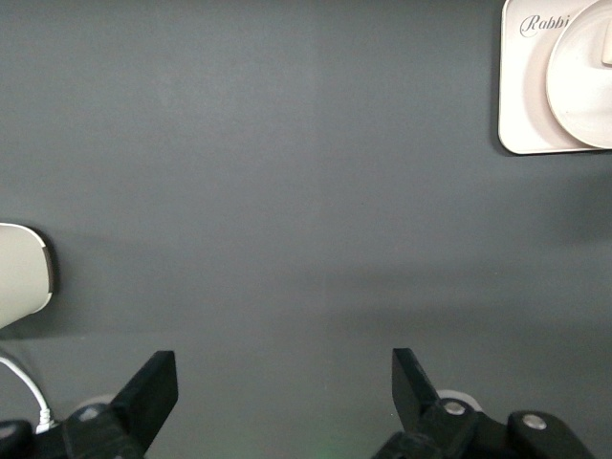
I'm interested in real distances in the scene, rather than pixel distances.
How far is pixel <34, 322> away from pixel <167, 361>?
57 centimetres
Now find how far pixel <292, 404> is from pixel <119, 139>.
48 centimetres
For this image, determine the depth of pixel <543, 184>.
54 centimetres
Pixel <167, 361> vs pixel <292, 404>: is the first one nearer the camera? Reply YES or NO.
YES
